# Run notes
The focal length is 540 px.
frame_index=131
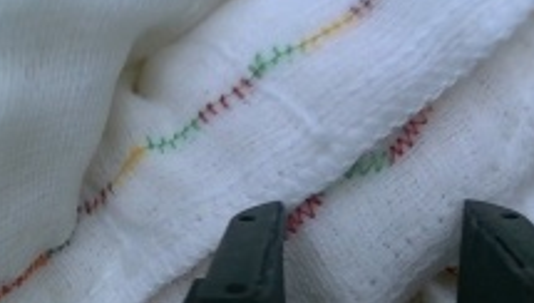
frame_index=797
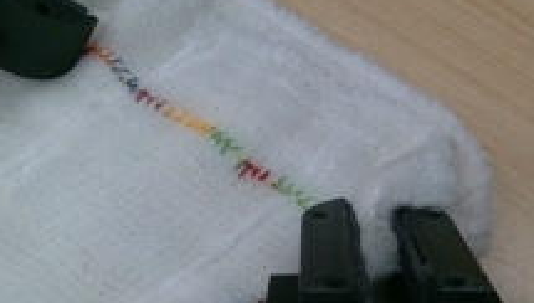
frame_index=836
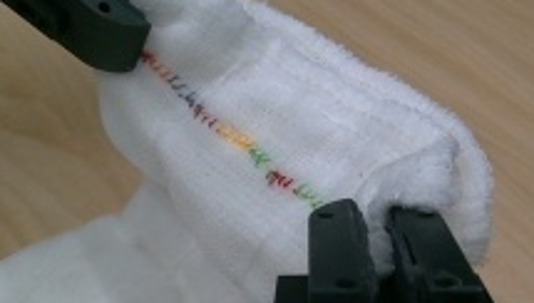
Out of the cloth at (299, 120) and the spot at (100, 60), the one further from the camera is the spot at (100, 60).
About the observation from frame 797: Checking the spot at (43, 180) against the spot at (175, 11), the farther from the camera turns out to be the spot at (175, 11).
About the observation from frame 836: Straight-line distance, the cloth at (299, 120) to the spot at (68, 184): 16.2 cm.
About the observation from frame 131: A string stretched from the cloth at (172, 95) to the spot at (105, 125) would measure 1.7 cm.
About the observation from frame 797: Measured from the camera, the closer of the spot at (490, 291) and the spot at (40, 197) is the spot at (490, 291).
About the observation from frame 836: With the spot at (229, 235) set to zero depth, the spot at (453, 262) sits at -3.9 cm.
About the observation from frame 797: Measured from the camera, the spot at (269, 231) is 9.4 cm away.
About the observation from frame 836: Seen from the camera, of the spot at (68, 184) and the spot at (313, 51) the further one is the spot at (68, 184).
